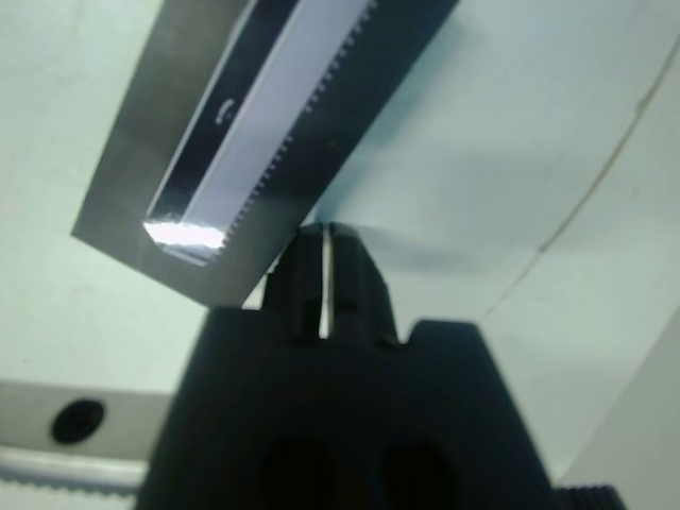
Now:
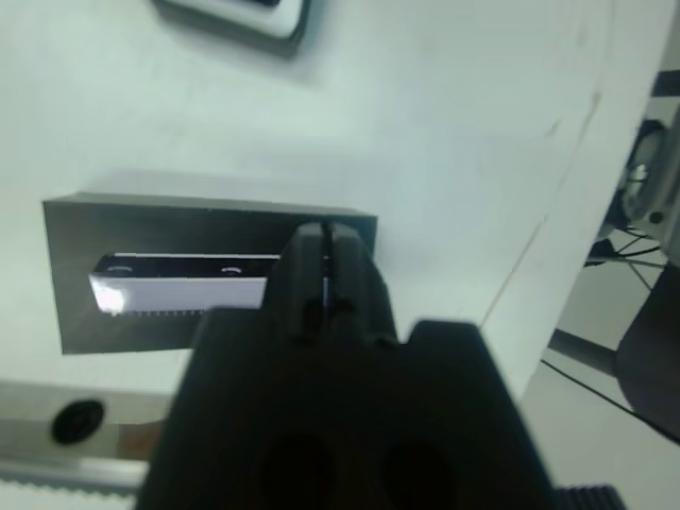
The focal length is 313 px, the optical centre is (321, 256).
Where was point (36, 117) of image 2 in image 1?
out of view
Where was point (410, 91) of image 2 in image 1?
out of view
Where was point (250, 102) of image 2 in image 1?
out of view
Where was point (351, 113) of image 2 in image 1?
out of view
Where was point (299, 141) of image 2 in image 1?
out of view
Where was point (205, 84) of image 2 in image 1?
out of view
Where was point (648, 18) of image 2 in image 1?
out of view
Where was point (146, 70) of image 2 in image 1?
out of view
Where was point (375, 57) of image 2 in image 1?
out of view
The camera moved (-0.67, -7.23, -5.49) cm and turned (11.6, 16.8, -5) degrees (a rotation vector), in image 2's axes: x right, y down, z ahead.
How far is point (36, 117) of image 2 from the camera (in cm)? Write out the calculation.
Same point in image 1: out of view, so can't triangulate
Depth ≈ 10.7 cm
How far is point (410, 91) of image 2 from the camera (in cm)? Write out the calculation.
Same point in image 1: out of view, so can't triangulate
Depth ≈ 13.9 cm
